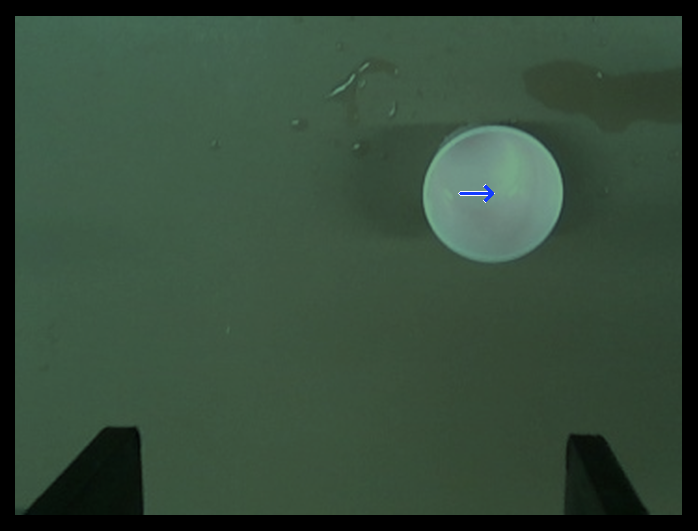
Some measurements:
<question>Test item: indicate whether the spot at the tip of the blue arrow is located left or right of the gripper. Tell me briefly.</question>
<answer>From what I can see, right.</answer>
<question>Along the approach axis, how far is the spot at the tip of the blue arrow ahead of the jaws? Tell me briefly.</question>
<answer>Still 27.7 cm.</answer>
